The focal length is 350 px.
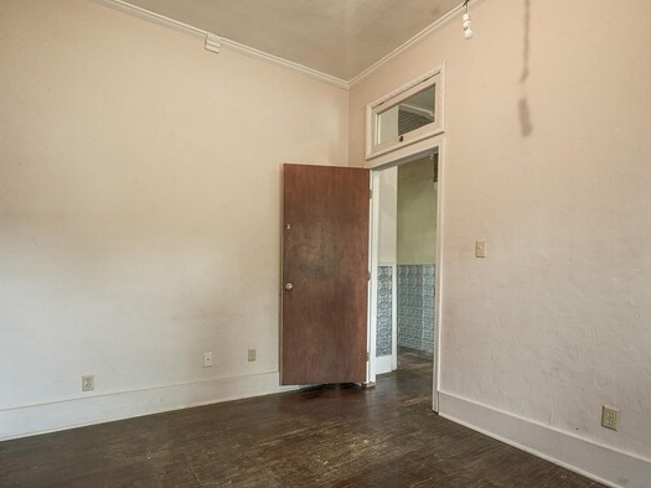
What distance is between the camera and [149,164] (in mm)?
2629

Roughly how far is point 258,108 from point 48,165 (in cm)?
167

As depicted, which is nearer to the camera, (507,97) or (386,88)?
(507,97)

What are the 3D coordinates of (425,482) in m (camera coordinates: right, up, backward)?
(0.52, -1.24, -1.87)

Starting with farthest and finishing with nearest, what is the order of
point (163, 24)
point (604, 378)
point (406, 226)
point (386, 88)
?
point (406, 226)
point (386, 88)
point (163, 24)
point (604, 378)

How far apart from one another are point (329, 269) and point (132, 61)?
7.48 feet

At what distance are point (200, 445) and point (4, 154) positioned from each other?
2.22m

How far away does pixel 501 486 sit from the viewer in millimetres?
1857

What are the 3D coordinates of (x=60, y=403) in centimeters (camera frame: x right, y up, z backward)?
(-177, -106, -229)

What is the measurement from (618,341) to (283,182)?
8.23 feet

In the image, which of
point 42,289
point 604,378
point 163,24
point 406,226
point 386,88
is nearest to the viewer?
point 604,378

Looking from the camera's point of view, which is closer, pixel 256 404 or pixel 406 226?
pixel 256 404

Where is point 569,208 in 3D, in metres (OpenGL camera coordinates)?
(1.38, 0.20, -2.05)

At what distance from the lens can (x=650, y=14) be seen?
1.77 meters

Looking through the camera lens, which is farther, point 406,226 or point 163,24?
point 406,226

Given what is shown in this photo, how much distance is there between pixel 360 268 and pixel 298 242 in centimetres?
65

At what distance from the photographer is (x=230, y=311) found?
297 centimetres

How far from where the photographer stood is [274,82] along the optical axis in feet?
10.6

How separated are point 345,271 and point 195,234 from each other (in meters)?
1.36

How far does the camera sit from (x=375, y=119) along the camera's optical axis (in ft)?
11.2

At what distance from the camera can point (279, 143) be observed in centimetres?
325

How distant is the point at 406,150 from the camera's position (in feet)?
9.95

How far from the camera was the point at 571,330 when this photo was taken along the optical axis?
2.04 meters
